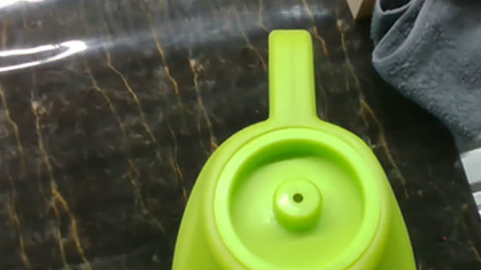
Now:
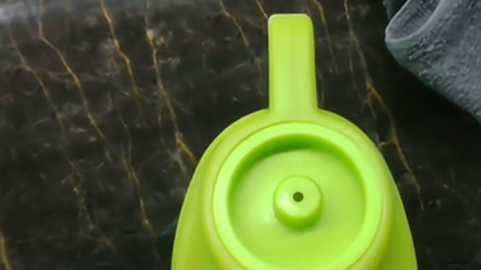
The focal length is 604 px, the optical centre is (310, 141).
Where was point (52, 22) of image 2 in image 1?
[118, 53]
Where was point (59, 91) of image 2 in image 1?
[122, 106]
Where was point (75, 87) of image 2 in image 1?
[134, 103]
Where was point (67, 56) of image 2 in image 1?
[129, 79]
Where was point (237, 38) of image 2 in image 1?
[259, 65]
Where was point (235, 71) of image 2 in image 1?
[257, 90]
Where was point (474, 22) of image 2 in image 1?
[440, 48]
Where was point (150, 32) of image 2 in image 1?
[193, 61]
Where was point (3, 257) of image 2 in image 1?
[74, 235]
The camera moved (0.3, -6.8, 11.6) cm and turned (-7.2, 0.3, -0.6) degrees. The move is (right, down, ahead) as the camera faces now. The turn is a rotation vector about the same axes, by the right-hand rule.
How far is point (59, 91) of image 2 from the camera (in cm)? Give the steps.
In image 1: (122, 106)
Lens distortion: small
Without the rotation = (122, 106) rotated by (7.2, -0.3, 0.6) degrees = (116, 27)
Shift in y = 27 - 91 = -64 px
Pixels from centre = 27 - 141 = -114 px
Depth = (focal length * move down - pixels from centre * move ahead) / shift = (604 * (-6.8) - (-114) * 11.6) / (-64) = (-4107.2 - (-1322.4)) / (-64) = -2784.8 / (-64) = 43.5 cm
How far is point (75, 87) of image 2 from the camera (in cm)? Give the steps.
In image 1: (134, 103)
Lens distortion: small
Without the rotation = (134, 103) rotated by (7.2, -0.3, 0.6) degrees = (128, 24)
Shift in y = 24 - 87 = -63 px
Pixels from centre = 24 - 141 = -117 px
Depth = (focal length * move down - pixels from centre * move ahead) / shift = (604 * (-6.8) - (-117) * 11.6) / (-63) = (-4107.2 - (-1357.2)) / (-63) = -2750 / (-63) = 43.7 cm
